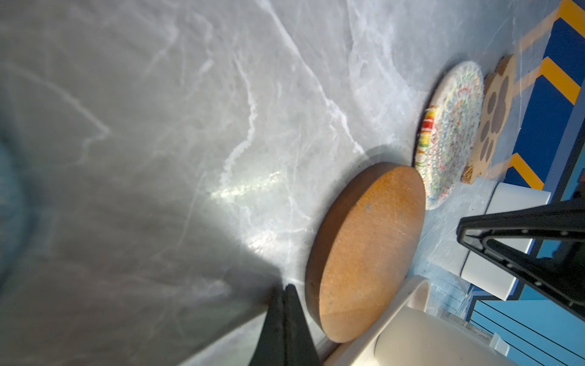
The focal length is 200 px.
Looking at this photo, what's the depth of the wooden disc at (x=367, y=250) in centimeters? ~11.6 centimetres.
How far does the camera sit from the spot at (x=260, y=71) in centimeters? ~6.6 centimetres.
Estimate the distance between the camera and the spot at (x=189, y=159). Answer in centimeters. ~6.0 centimetres.
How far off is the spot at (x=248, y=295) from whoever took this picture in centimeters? ~8.6 centimetres.
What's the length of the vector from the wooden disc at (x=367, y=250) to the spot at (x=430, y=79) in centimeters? ~10.9 centimetres.
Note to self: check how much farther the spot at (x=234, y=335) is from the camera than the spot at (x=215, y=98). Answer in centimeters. ~2.7 centimetres.
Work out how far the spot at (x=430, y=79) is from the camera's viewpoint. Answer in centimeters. ~13.1 centimetres.
